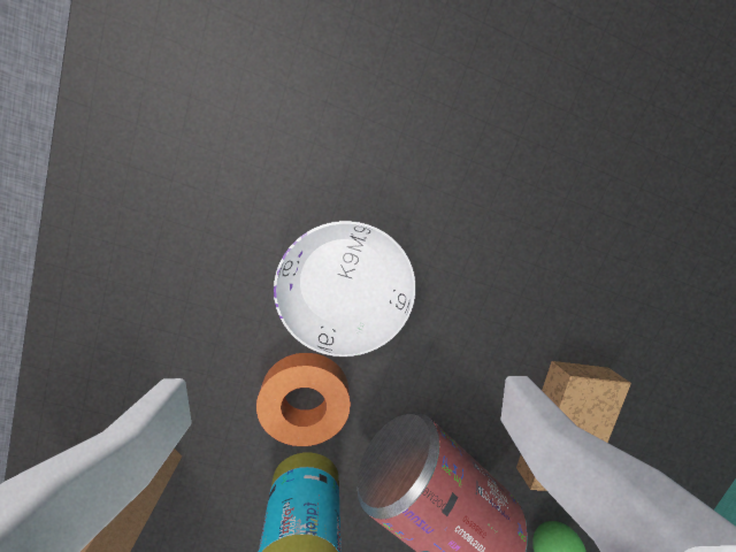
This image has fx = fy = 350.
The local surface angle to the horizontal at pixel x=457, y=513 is 25°.
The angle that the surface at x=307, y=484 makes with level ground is 90°.
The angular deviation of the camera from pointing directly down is 16°.
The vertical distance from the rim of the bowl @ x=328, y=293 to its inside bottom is 0.021 m.
